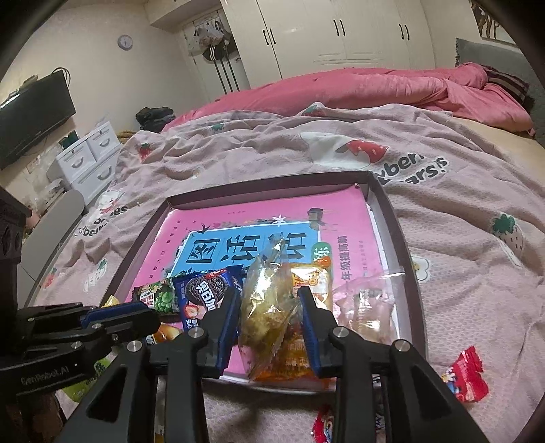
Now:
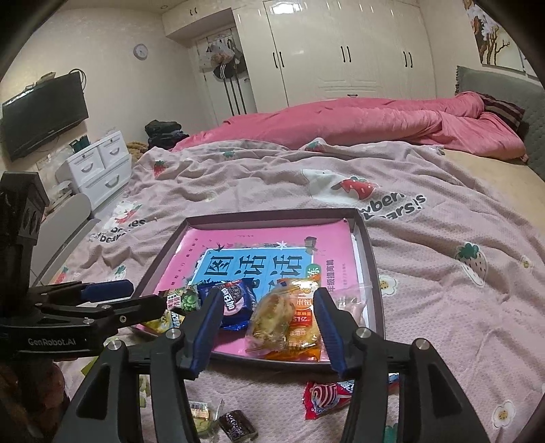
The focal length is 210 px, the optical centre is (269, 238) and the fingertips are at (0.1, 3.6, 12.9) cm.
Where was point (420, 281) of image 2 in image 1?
[455, 262]
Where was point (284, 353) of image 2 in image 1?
[279, 372]
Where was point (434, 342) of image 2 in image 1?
[478, 343]
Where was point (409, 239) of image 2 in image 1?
[437, 208]
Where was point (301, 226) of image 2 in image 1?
[302, 196]
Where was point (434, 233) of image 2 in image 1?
[464, 200]
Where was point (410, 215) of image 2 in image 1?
[434, 179]
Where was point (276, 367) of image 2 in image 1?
[274, 391]
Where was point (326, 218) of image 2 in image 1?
[333, 185]
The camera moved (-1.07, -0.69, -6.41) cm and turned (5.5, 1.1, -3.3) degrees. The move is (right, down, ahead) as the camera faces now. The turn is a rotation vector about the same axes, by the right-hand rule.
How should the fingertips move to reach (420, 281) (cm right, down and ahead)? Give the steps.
In image 1: (455, 262)
Lens distortion: too large to triangulate
Depth ≈ 20.4 cm
Right of the camera ≈ 18.4 cm
Down from the camera ≈ 5.3 cm
Offset = (right, down, depth) − fingertips = (18.4, 5.3, 20.4) − (0.1, 3.6, 12.9) = (18.3, 1.7, 7.5) cm
Would closing now pinch that exact spot? no
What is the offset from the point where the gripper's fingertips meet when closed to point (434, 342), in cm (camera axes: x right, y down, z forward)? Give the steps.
In image 1: (478, 343)
Lens distortion: too large to triangulate
Depth ≈ 13.6 cm
Right of the camera ≈ 15.8 cm
Down from the camera ≈ 10.0 cm
Offset = (right, down, depth) − fingertips = (15.8, 10.0, 13.6) − (0.1, 3.6, 12.9) = (15.7, 6.4, 0.7) cm
Would closing now pinch that exact spot? no
